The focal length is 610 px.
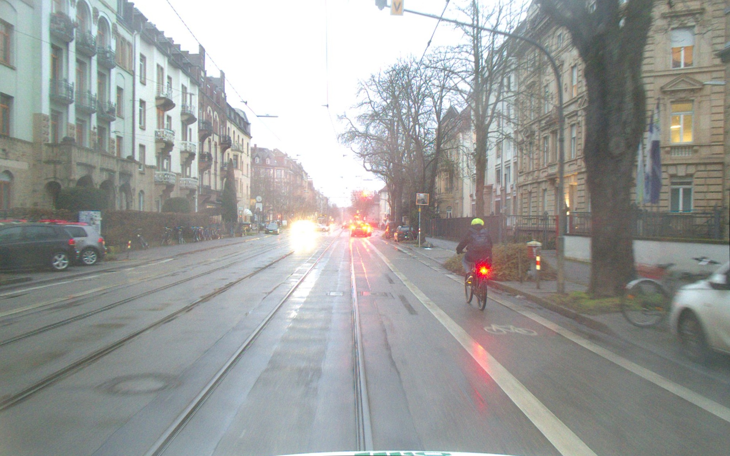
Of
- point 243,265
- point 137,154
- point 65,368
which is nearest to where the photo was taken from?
point 65,368

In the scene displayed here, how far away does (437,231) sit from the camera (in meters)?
64.6

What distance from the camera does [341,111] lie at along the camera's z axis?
191ft

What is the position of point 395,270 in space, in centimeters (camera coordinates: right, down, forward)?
(84, 149, 2089)

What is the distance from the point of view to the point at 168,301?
11.9m

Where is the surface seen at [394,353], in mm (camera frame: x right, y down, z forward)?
(286, 1485, 7415)

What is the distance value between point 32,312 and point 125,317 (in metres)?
2.24

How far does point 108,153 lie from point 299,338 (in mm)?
38277

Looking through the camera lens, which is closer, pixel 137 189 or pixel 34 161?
pixel 34 161

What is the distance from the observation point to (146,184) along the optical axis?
51458 mm

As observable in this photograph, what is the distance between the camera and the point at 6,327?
904 centimetres

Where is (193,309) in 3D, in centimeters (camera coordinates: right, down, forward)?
(-317, 145, 1096)

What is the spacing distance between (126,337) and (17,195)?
27383mm

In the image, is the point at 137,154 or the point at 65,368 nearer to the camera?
the point at 65,368

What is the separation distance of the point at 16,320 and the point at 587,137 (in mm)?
10569

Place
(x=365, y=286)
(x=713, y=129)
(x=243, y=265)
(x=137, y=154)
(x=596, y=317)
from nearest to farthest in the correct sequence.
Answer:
(x=596, y=317) < (x=365, y=286) < (x=243, y=265) < (x=713, y=129) < (x=137, y=154)

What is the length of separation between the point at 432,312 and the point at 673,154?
1090 inches

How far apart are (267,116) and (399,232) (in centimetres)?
1488

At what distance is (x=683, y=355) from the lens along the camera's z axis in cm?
776

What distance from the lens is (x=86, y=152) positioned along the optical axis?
34791mm

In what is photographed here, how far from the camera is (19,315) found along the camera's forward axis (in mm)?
10318

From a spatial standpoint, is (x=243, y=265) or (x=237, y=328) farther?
(x=243, y=265)

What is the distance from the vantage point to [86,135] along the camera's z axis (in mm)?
38709
